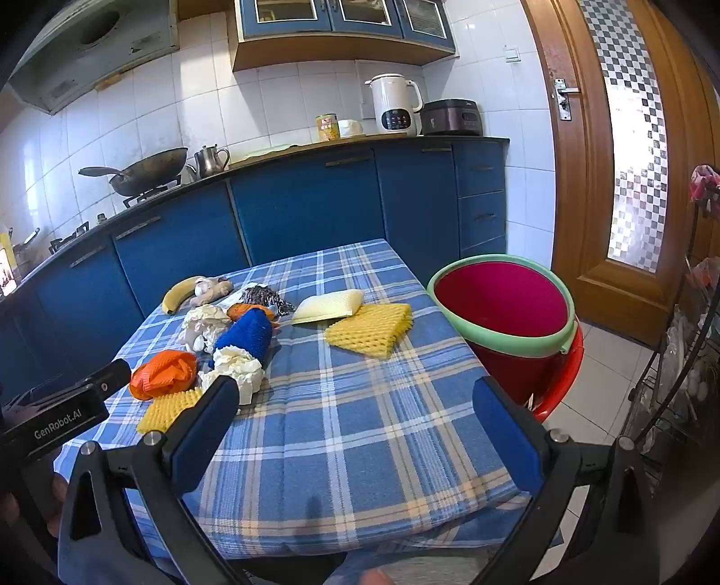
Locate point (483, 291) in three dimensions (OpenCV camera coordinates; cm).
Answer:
(24.5, -1.2, 49.9)

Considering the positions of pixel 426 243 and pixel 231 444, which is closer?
pixel 231 444

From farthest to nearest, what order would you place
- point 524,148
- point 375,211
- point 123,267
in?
1. point 524,148
2. point 375,211
3. point 123,267

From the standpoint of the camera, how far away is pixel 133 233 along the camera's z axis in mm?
560

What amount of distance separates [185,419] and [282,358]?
23.2cm

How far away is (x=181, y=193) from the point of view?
0.60 meters

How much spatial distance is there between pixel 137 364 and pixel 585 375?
1.27 m

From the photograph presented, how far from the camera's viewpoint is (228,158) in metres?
0.92

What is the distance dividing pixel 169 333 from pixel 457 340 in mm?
454

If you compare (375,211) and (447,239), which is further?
(447,239)

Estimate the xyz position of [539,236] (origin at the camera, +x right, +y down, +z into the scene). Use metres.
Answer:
(0.912, -0.310, 1.147)

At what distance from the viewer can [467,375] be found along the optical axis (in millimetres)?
232

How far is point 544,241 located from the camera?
3.720 ft

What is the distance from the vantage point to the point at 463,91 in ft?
3.66

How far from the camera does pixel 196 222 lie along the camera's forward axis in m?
0.65

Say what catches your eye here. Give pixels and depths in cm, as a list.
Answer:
- red bucket (505, 310): 49.8 cm
- plaid tablecloth (360, 432): 20.2 cm

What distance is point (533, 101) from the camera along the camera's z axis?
823 mm

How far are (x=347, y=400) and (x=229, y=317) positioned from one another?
18.3 centimetres
